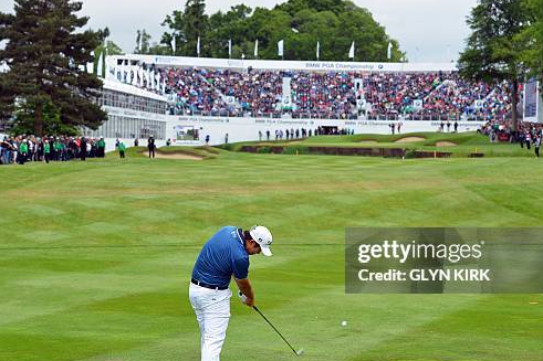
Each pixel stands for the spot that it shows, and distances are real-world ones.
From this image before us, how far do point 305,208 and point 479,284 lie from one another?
78.4 feet

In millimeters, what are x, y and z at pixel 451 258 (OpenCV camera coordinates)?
(4657, 2029, 26277)

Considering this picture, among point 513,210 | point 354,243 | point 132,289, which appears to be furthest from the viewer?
point 513,210

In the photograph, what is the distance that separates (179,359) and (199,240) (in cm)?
2604

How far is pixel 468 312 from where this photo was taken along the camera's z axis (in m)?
22.1

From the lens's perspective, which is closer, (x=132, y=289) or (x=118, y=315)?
(x=118, y=315)

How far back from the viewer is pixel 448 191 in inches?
2183

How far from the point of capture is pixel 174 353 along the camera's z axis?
55.8ft

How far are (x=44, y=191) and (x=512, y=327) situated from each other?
3637 cm

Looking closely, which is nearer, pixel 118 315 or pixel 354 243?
pixel 118 315

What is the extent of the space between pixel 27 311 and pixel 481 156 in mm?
62319

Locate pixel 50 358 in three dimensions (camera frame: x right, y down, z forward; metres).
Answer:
(-3.55, 2.86, 16.39)

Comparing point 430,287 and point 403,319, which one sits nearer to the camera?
point 403,319

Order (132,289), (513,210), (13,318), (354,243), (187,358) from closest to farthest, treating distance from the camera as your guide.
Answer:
(187,358)
(13,318)
(132,289)
(354,243)
(513,210)

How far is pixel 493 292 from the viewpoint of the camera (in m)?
26.3

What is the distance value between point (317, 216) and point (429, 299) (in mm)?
24337

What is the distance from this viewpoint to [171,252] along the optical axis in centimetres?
3757

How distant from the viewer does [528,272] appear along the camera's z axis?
3033cm

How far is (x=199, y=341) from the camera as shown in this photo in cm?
1808

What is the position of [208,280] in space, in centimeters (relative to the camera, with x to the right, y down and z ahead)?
(-85, 136, 1382)

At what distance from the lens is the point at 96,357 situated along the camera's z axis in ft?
54.3

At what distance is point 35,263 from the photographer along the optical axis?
32.2m

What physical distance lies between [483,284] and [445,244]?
1891 mm
